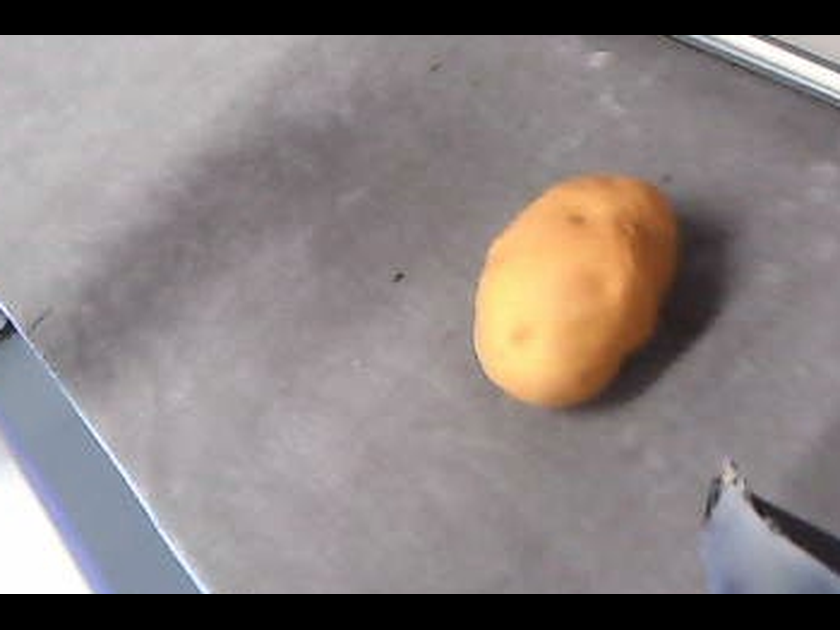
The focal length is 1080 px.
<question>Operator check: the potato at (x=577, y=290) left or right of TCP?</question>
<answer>right</answer>
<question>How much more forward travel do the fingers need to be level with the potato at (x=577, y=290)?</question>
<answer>241mm</answer>
